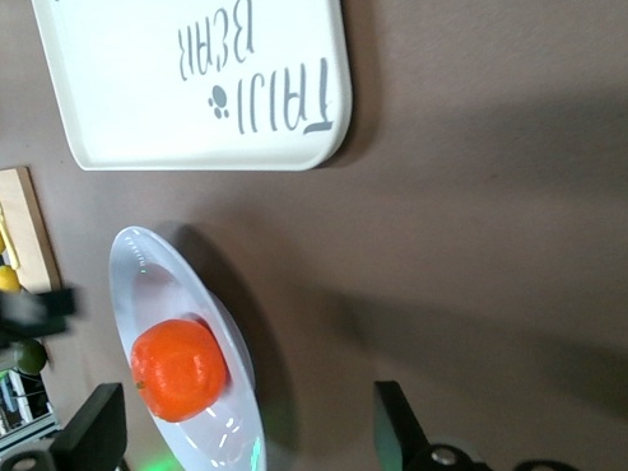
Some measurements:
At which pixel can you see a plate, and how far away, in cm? (x=158, y=278), 39 centimetres
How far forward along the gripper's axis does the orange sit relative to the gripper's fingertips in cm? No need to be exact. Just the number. 17
